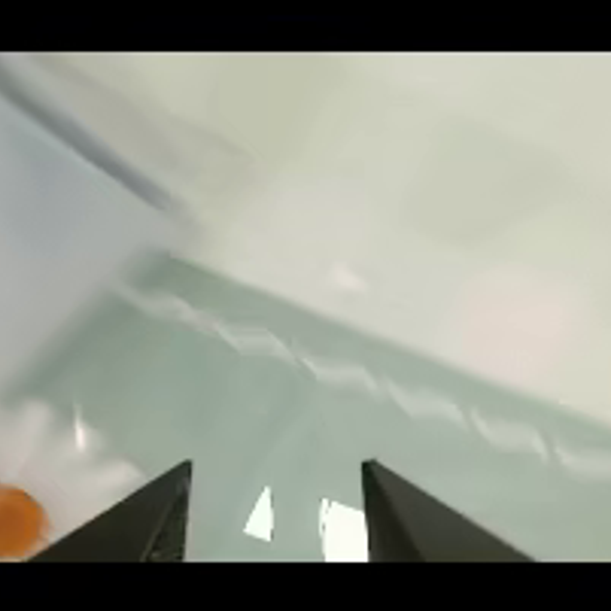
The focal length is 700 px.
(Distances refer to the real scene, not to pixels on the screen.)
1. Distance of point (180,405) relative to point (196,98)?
around 113 mm
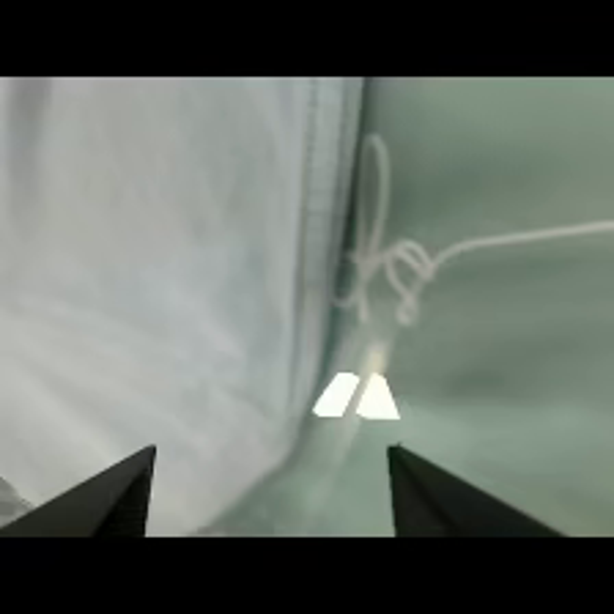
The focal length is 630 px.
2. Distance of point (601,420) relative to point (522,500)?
around 39 mm
